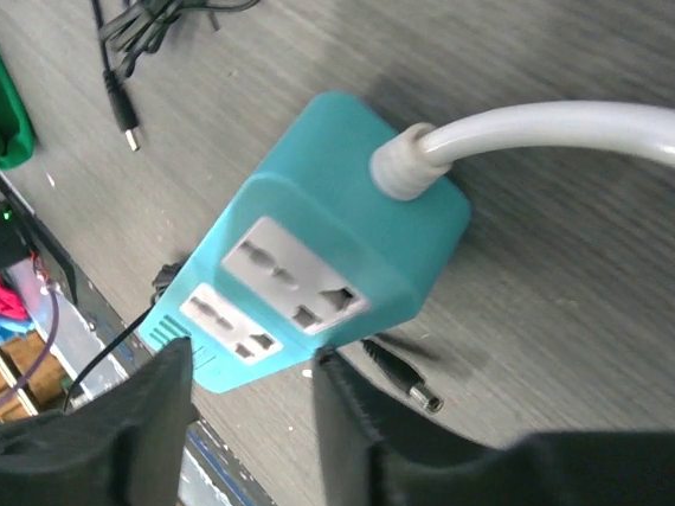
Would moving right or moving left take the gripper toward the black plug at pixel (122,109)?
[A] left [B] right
[A] left
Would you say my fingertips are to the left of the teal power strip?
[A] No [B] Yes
[B] Yes
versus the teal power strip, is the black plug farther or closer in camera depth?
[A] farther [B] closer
[A] farther
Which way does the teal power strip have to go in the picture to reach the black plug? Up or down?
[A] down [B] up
[B] up
